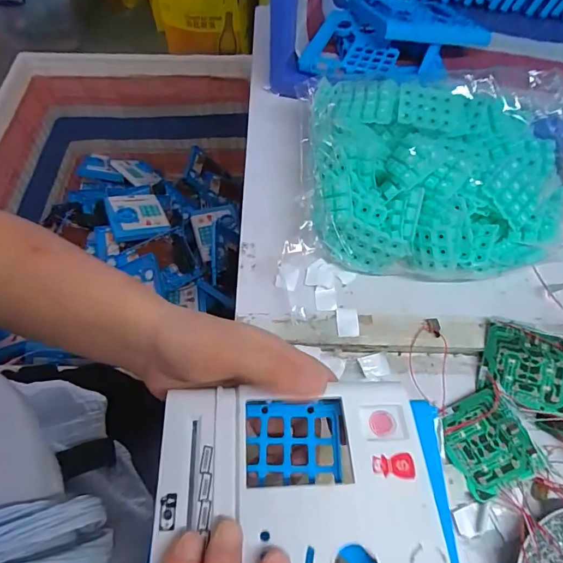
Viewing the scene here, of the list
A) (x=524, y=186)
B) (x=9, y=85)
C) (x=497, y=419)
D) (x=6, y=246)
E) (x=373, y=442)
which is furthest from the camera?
(x=9, y=85)

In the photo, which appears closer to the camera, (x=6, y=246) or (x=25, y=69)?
(x=6, y=246)

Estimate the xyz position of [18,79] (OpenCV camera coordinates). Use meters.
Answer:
(-0.688, -0.530, 1.028)

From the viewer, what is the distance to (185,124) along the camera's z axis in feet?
3.841

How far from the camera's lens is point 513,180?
40.5 cm

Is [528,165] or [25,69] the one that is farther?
[25,69]

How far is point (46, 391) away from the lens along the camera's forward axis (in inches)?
15.06

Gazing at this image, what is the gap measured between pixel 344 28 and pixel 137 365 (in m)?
0.531

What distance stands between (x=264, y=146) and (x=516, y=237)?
0.306 metres

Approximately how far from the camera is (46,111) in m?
1.091

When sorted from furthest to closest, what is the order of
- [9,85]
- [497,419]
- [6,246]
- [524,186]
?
[9,85]
[524,186]
[497,419]
[6,246]

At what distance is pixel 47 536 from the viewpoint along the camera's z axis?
0.736 ft

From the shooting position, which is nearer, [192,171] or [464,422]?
[464,422]

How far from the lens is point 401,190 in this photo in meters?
0.393

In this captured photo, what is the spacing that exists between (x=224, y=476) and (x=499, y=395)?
26.6 centimetres

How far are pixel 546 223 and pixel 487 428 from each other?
218mm

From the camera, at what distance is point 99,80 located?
1.046m

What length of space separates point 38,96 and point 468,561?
1306 mm

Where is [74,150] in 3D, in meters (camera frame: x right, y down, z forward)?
(-0.623, -0.394, 1.189)

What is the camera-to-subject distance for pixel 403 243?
0.382 meters

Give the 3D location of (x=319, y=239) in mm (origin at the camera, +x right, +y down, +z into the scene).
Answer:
(39, -44, 416)

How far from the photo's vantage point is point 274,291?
1.340 ft

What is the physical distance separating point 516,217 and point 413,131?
13.4cm
